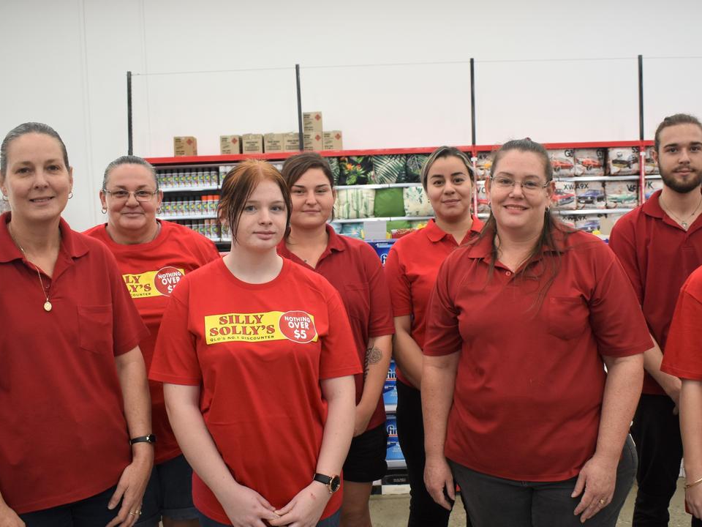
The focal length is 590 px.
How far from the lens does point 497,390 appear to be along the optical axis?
1.57 m

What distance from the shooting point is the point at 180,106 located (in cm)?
784

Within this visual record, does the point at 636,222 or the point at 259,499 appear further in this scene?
the point at 636,222

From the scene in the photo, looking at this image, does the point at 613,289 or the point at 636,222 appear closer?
the point at 613,289

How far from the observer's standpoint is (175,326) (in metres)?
1.51

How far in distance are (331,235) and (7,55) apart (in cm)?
786

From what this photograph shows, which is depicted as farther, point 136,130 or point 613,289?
point 136,130

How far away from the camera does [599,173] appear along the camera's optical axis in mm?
6380

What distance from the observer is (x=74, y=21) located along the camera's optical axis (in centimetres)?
794

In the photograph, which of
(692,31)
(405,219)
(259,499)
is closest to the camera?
(259,499)

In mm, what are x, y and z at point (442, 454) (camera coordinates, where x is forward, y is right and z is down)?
(1767, 277, 576)

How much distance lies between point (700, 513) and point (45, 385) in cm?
184

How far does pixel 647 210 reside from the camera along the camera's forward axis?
7.20ft

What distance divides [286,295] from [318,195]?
2.07 ft

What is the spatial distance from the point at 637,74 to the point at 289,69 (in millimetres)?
4517

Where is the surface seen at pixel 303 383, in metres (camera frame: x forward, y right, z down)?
(1.49, -0.12, 0.30)

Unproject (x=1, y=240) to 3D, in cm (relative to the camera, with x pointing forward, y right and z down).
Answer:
(158, -92, -6)

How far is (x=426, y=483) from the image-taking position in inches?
70.1

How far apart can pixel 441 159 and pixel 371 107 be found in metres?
5.62

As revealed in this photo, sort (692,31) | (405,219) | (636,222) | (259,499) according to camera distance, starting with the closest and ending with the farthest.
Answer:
(259,499) < (636,222) < (405,219) < (692,31)

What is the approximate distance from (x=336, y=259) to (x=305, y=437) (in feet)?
2.47

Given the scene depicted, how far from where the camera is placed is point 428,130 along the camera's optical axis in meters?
7.66

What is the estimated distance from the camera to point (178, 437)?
4.93 feet
